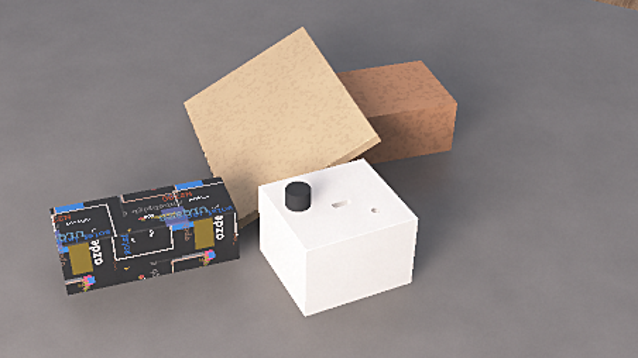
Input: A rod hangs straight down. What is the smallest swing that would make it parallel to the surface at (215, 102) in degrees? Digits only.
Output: 62
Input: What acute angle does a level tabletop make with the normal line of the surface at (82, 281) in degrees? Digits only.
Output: 0
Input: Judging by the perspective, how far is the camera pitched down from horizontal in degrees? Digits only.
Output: 36
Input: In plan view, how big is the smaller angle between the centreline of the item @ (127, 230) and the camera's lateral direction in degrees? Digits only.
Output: 20
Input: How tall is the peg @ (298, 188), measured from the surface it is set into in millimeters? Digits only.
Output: 11
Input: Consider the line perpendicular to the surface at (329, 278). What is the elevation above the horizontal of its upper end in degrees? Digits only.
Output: 0
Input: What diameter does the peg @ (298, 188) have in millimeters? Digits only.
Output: 15
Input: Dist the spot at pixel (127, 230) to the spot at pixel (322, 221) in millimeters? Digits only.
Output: 111
